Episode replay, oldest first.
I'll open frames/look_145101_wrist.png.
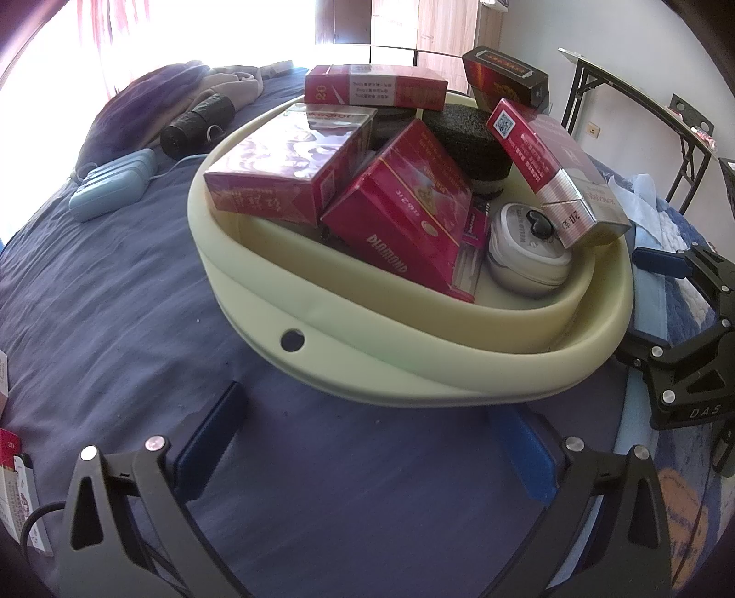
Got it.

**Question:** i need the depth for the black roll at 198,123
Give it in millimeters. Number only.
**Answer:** 194

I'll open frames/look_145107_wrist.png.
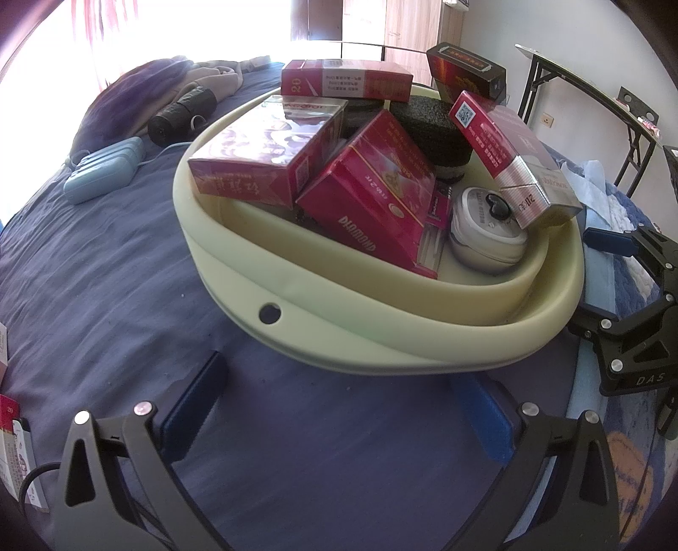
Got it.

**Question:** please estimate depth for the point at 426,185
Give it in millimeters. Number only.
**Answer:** 118

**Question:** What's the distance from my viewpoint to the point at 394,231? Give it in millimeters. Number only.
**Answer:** 93

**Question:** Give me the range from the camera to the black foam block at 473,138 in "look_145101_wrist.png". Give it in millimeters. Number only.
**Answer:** 112

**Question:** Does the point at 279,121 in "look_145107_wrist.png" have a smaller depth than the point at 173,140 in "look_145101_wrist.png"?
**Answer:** yes

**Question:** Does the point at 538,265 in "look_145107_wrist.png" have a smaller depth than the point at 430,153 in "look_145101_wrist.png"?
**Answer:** yes

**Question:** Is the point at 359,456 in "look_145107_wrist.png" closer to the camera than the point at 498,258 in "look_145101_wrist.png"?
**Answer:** yes

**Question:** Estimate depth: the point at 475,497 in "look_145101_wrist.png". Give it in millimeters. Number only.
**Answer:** 80

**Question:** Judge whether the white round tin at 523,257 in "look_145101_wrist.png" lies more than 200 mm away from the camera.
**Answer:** no

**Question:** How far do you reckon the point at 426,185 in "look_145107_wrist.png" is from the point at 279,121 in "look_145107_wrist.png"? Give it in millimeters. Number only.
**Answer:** 76

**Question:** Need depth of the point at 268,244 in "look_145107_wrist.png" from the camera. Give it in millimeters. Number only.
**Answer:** 93

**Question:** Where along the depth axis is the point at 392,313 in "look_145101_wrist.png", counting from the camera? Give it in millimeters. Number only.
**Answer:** 85

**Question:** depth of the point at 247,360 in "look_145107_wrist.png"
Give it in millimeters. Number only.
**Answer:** 103

